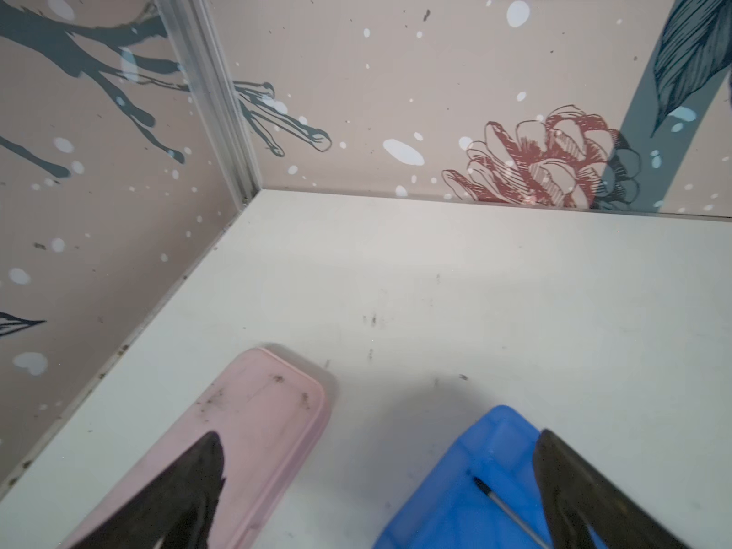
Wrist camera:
sensor-to-pink case at <266, 423> distance	22.1 cm.
closer to viewer point <244, 329> vs point <251, 75>	Point <244, 329>.
foreground pick, point <336, 402> vs point <729, 166>	Point <336, 402>.
deeper of point <468, 305> and point <469, 497>	Point <468, 305>.
camera range to point <675, 97>	34.9 cm.
